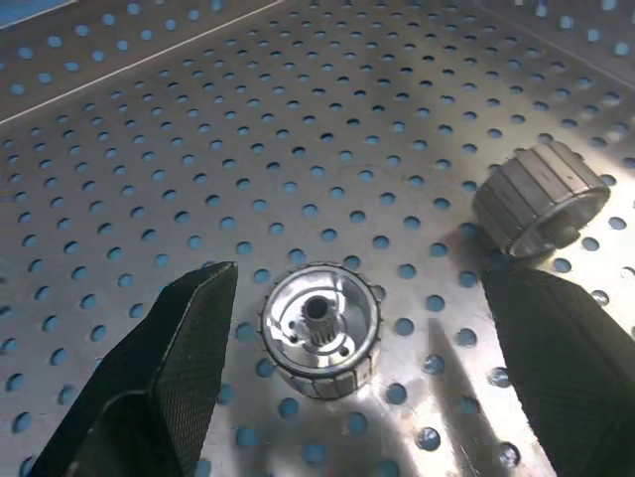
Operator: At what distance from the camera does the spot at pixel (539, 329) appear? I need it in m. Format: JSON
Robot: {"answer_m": 0.077}
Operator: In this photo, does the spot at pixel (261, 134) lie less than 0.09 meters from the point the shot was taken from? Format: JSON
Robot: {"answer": false}
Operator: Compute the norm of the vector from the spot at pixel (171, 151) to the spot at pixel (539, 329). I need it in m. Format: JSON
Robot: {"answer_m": 0.187}
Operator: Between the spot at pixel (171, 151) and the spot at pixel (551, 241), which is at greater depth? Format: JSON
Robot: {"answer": "spot at pixel (171, 151)"}
